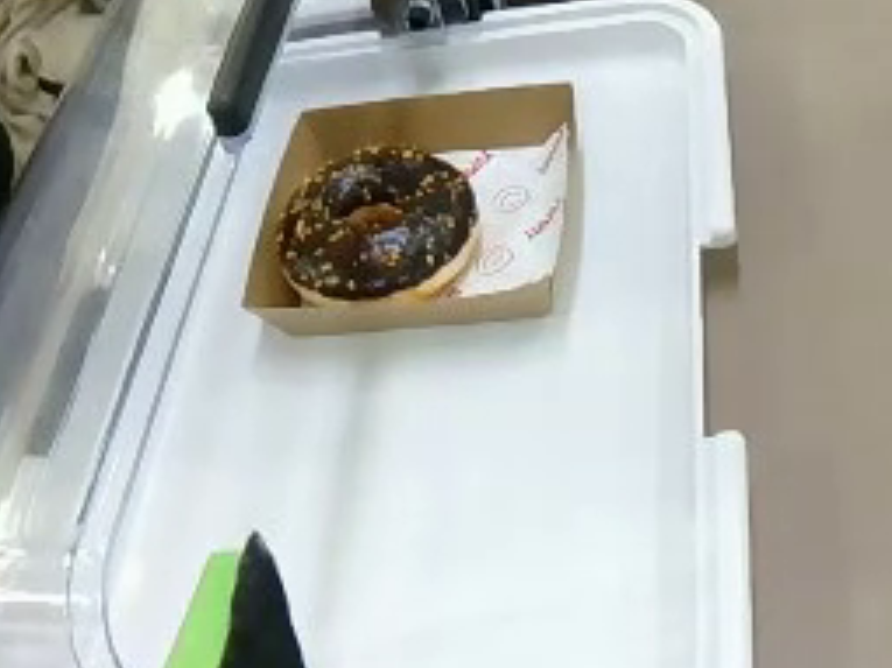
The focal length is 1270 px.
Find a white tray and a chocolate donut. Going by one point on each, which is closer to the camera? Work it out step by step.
White tray: pixel (501, 508), depth ~ 47.7 cm
Chocolate donut: pixel (379, 229), depth ~ 56.7 cm
Comparison: 47.7 < 56.7
Closer to the camera: white tray
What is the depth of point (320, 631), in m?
0.453
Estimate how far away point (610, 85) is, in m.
0.638
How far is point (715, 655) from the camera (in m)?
0.397
